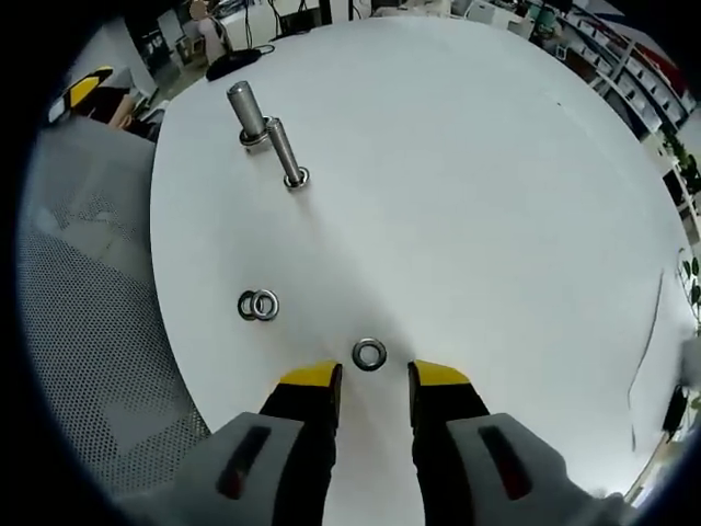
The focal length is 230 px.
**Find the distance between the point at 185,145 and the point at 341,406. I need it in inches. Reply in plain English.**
As the crow flies, the point at 185,145 to the point at 341,406 is 12.5in.

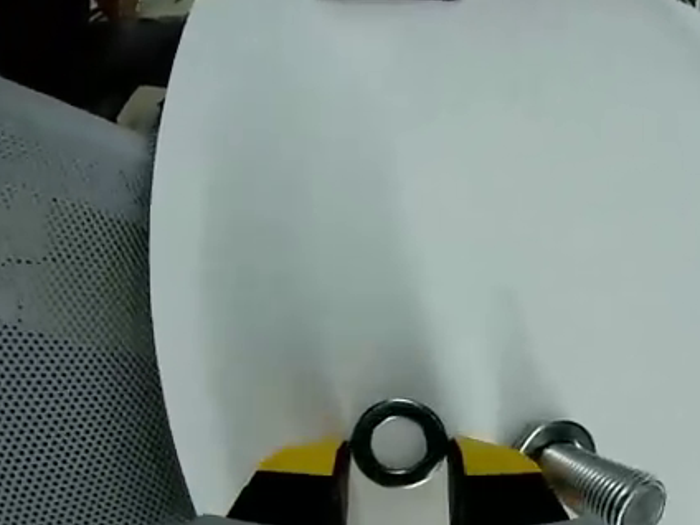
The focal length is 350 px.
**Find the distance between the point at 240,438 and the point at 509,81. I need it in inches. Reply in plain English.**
As the crow flies, the point at 240,438 to the point at 509,81 is 8.8in.

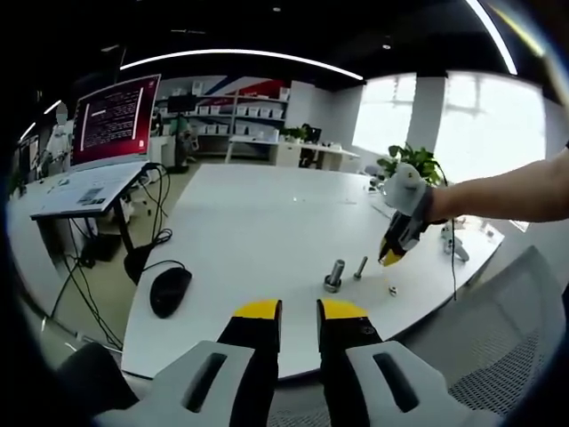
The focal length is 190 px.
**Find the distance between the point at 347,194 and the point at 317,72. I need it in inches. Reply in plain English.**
As the crow flies, the point at 347,194 to the point at 317,72 is 213.8in.

